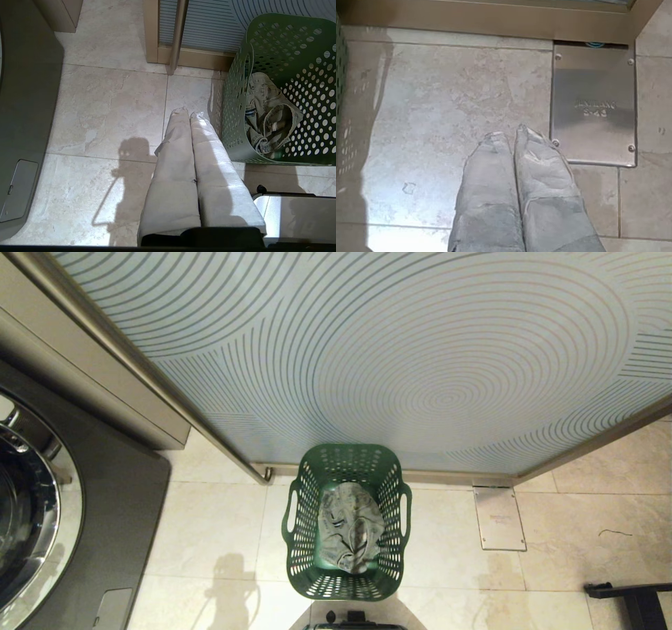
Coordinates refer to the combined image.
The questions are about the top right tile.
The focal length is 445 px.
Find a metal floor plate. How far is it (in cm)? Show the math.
Position in the image: (593, 105)
Edge pixels: (592, 164), (596, 45)
Apparent size = sqrt((596 - 592)**2 + (164 - 45)**2) = 119 px
True size ~ 22.4 cm
Distance = focal length * true size / apparent size = 445 * 22.4 / 119 = 83.8 cm
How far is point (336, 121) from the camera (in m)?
0.74
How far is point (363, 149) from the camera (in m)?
0.79
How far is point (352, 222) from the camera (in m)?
0.76
